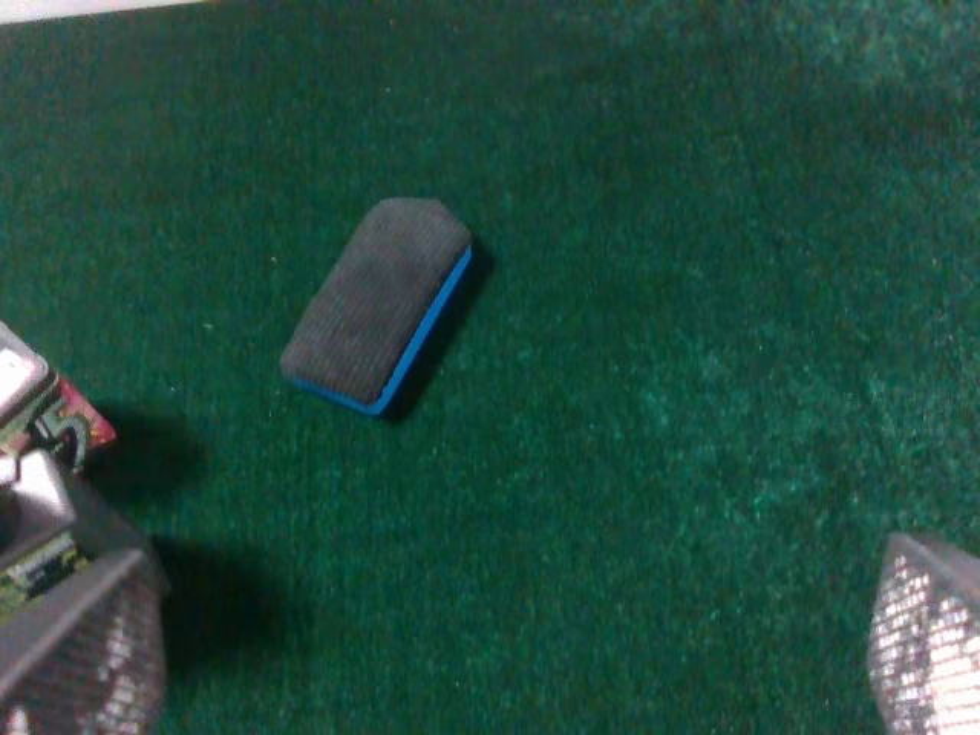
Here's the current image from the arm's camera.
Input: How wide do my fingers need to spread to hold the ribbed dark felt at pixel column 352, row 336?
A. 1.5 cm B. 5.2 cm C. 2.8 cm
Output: B. 5.2 cm
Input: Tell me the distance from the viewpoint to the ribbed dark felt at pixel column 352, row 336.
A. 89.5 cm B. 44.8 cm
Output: B. 44.8 cm
